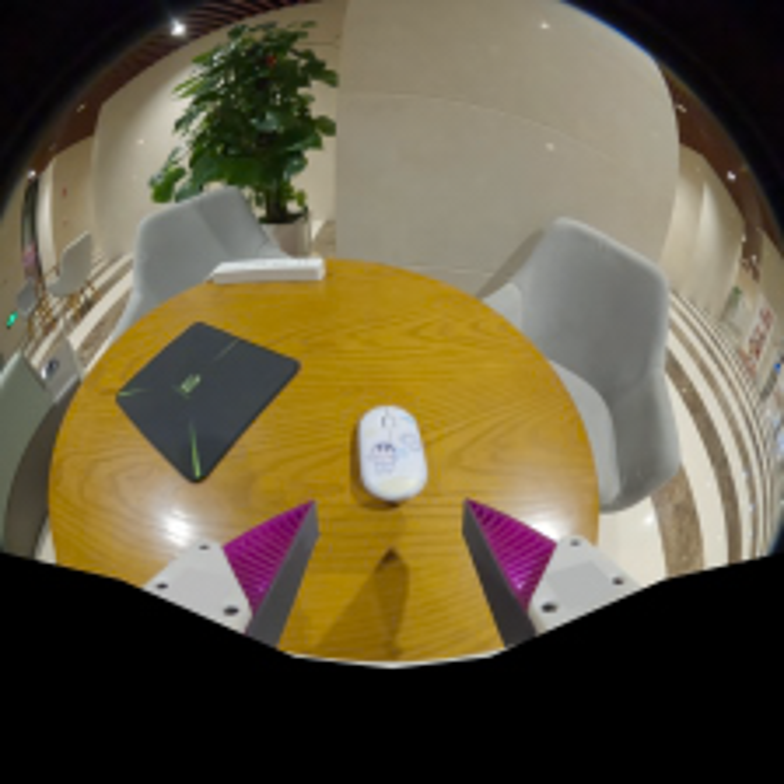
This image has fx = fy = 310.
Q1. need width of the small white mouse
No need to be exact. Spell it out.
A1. Fifty-four millimetres

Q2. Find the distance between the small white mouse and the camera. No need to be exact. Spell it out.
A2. Two hundred sixty-one millimetres

